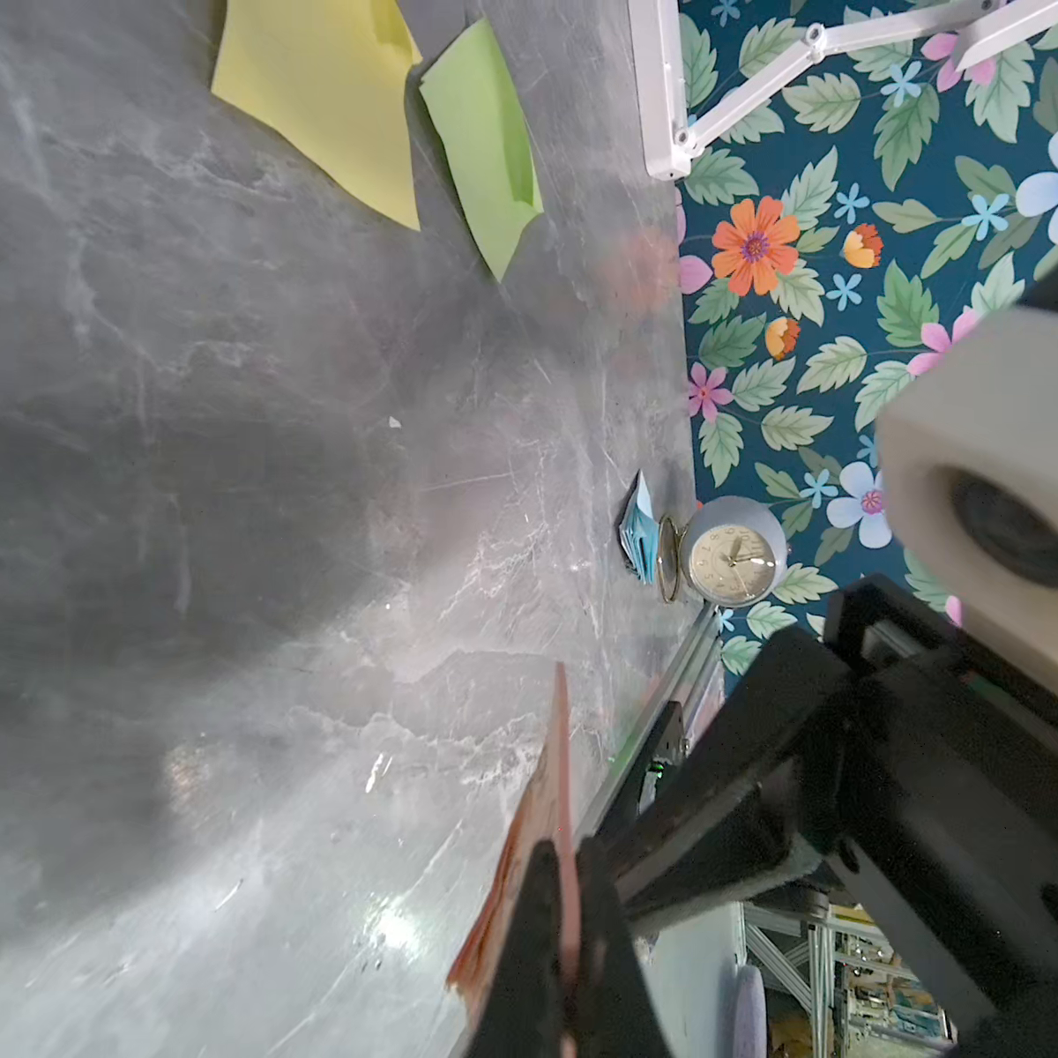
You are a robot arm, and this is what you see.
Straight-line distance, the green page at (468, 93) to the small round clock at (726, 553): 14.0 inches.
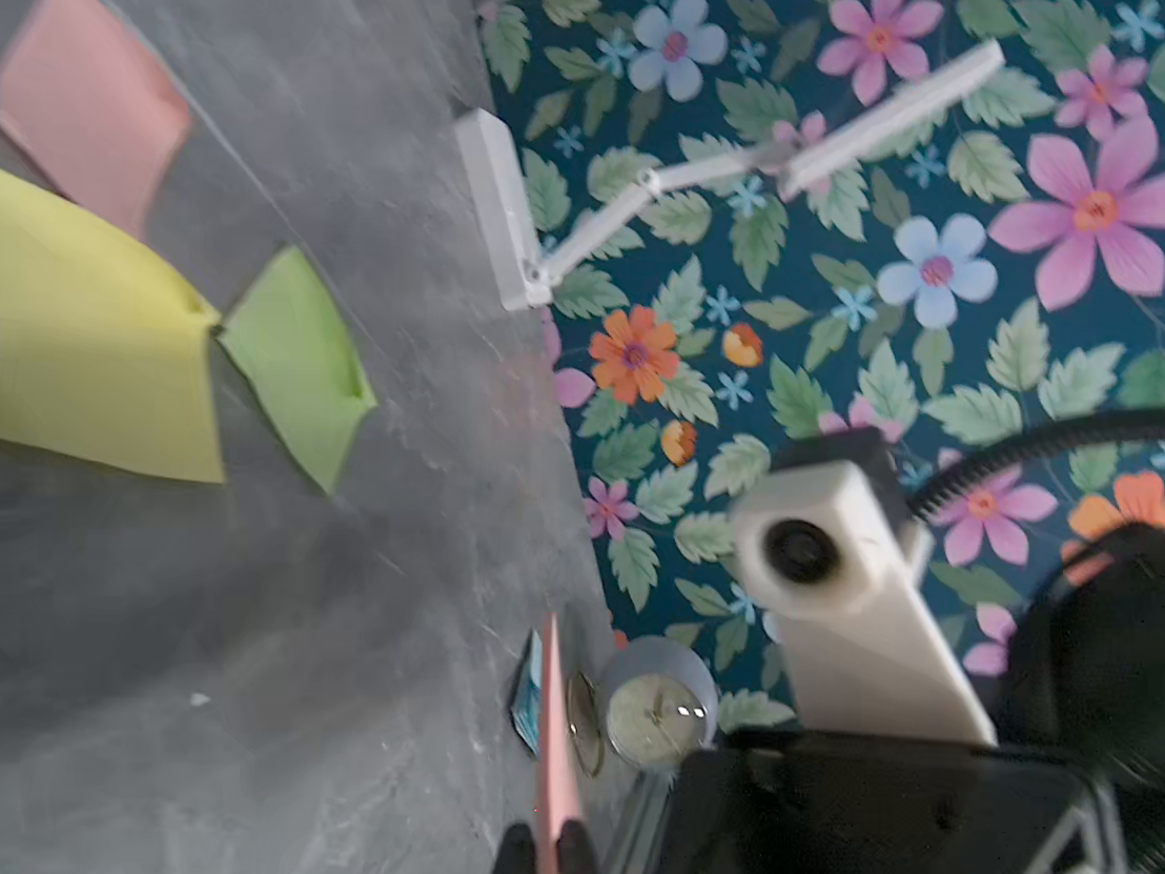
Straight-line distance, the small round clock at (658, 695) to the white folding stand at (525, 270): 12.4 inches.
